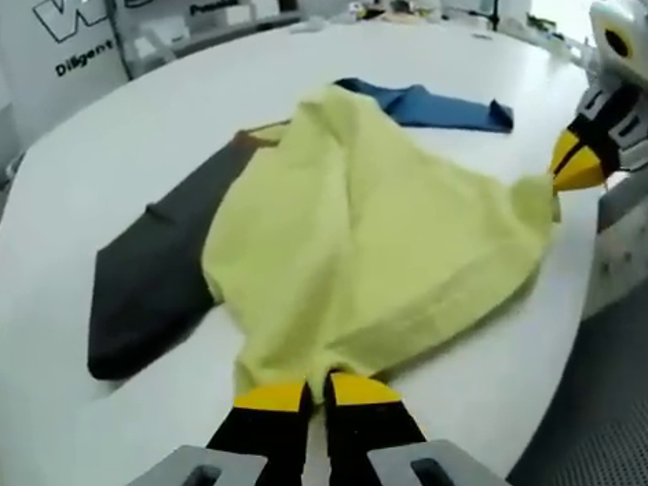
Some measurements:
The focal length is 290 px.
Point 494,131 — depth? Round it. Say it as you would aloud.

Thirty-three centimetres.

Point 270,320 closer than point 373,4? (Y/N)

Y.

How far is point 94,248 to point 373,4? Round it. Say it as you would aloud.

Three hundred fifty-one centimetres.

